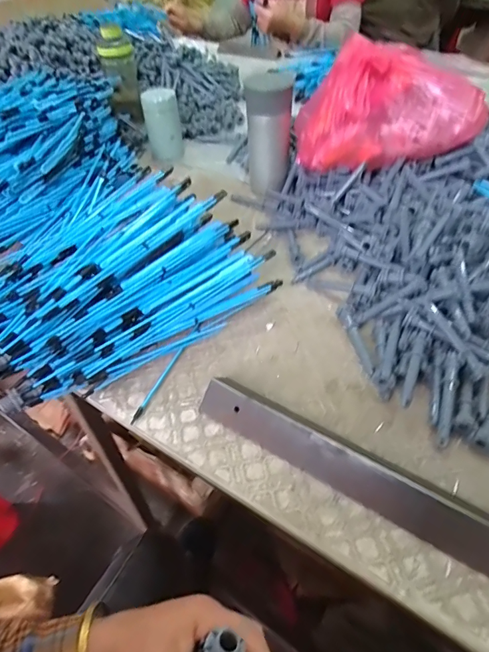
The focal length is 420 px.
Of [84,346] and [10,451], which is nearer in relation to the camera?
[84,346]

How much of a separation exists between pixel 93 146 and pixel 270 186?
31.3cm

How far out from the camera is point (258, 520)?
100.8 cm

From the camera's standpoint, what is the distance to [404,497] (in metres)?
0.33

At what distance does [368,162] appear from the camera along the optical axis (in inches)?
24.26

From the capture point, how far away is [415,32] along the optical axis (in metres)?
1.59

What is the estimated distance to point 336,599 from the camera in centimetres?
88.0

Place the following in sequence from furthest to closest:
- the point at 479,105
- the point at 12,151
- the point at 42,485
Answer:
the point at 42,485, the point at 12,151, the point at 479,105

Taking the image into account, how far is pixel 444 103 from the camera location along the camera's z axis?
56.2 cm

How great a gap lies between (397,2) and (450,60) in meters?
0.72

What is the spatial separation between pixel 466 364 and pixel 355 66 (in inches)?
15.75

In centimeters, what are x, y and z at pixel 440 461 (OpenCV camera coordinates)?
(17.4, 12.1, 36.9)

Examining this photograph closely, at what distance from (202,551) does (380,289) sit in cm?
67.8

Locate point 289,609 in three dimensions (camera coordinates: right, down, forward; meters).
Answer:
(0.098, 0.619, 0.905)

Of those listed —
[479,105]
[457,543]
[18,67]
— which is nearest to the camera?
[457,543]

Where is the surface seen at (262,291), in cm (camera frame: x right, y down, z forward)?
(2.2, -4.2, 49.8)

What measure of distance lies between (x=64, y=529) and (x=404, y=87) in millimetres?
1214

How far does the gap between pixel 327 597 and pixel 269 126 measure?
3.055 ft

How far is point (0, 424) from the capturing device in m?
1.29

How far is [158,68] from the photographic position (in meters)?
0.95

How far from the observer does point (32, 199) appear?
0.62 m

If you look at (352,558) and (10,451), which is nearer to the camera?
(352,558)

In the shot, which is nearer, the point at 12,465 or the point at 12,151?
the point at 12,151
